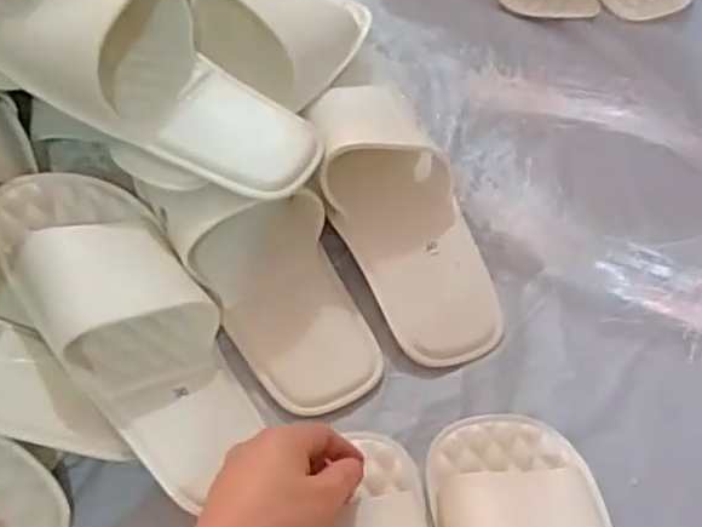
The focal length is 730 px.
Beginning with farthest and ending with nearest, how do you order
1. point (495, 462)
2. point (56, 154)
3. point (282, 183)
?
point (56, 154)
point (282, 183)
point (495, 462)

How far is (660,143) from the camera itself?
66.3 cm

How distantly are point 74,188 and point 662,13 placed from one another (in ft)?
2.066

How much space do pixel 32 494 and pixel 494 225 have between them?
15.23 inches

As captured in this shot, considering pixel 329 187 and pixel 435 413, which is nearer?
pixel 435 413

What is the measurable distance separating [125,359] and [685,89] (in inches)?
22.46

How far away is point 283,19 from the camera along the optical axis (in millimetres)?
587

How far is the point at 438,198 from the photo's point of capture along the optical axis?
598 millimetres

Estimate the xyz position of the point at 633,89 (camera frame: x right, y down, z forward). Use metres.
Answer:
(0.272, -0.161, 0.704)

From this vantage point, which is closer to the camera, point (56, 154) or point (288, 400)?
point (288, 400)

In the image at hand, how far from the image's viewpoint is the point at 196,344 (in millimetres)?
524

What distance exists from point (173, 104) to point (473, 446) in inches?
12.63

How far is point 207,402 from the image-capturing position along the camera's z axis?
1.625 feet

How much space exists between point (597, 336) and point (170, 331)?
0.319 meters

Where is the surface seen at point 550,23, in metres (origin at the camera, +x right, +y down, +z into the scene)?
(0.209, -0.240, 0.779)

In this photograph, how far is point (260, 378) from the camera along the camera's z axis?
51.2cm

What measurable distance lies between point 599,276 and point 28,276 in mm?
417

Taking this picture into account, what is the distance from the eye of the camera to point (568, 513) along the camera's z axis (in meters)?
0.429

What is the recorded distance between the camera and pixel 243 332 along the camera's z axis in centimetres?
53.4

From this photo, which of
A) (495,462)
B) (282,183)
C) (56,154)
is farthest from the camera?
(56,154)

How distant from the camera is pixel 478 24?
0.779m

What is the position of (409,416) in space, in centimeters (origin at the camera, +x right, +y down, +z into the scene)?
(4.3, 11.0, 50.4)
